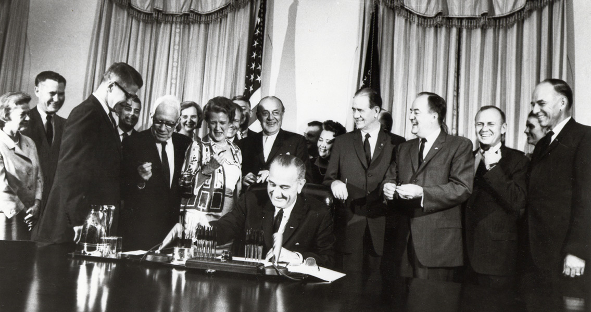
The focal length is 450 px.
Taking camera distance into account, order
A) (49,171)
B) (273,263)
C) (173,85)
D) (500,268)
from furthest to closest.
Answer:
(173,85) → (49,171) → (500,268) → (273,263)

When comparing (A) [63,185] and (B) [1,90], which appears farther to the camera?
(B) [1,90]

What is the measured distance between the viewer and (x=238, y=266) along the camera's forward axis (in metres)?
1.79

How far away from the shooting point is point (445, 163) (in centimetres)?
294

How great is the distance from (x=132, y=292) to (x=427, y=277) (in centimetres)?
201

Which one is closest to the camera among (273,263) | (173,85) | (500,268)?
(273,263)

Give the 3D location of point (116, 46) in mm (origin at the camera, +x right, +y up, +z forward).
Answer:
(-1781, 1093, 4484)

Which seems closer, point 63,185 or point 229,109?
point 63,185

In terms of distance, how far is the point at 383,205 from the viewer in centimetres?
318

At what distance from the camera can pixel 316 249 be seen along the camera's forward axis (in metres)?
2.46

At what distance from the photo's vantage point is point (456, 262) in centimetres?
281

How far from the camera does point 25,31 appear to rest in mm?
4121

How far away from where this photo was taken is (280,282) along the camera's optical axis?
167cm

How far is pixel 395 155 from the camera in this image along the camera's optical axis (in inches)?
130

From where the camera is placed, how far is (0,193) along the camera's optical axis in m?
3.64

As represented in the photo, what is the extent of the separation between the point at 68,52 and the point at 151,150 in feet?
4.60

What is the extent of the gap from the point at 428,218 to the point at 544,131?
3.95 ft

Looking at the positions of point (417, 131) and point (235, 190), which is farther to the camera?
point (235, 190)

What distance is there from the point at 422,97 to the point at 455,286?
169cm

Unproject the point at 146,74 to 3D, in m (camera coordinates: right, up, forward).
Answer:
(-1.51, 0.83, 4.55)

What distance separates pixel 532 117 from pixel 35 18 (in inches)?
174

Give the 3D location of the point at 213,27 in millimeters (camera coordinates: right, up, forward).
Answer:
(-847, 1321, 4629)

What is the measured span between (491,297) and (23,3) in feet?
14.7
